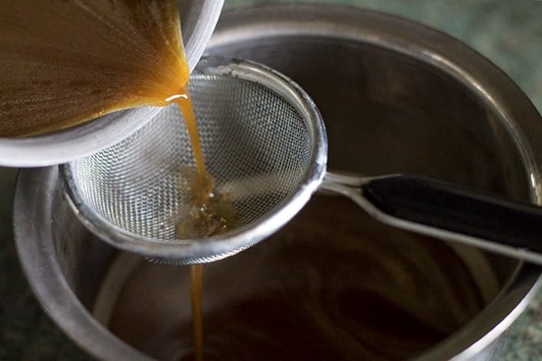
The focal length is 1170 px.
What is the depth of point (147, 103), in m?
0.405
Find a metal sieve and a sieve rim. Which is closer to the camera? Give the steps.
Metal sieve: at (236, 154), depth ≈ 47.4 cm
Sieve rim: at (241, 232), depth ≈ 38.8 cm
Compare the depths: 38.8 < 47.4
Closer to the camera: sieve rim
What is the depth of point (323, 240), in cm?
50.9
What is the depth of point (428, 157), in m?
0.498
